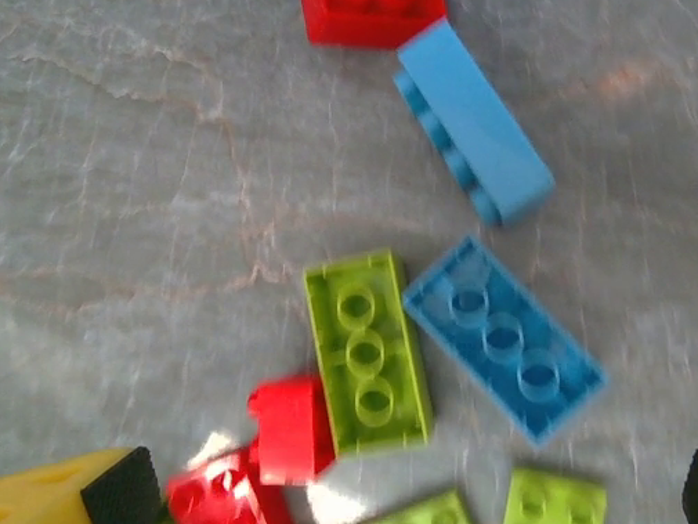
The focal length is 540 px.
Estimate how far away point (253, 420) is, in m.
0.208
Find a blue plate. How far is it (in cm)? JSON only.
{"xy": [505, 338], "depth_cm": 17.5}
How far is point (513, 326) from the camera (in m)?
0.173
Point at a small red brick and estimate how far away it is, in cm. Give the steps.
Position in the image: (290, 427)
Opposite edges: (283, 380), (300, 485)
Apparent span = √((300 − 283)² + (485 − 380)²) = 106 px
Physical span ≈ 3.4 cm
Distance = focal length × physical span / apparent span = 540 × 3.4 / 106 = 17.3 cm
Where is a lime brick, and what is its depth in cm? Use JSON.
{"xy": [368, 347], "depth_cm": 18.4}
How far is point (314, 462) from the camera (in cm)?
17.2
